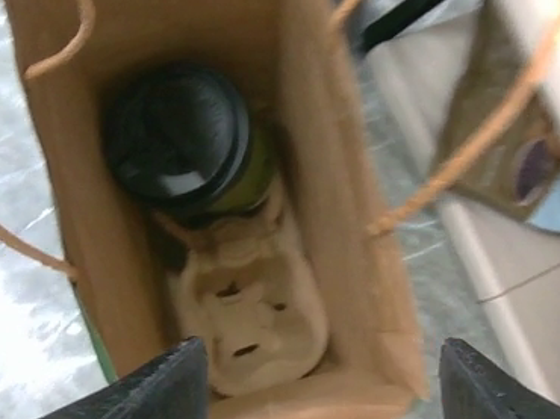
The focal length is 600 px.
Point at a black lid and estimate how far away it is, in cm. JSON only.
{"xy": [176, 126], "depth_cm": 34.0}
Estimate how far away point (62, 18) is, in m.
0.24
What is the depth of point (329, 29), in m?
0.22
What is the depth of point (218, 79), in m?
0.34
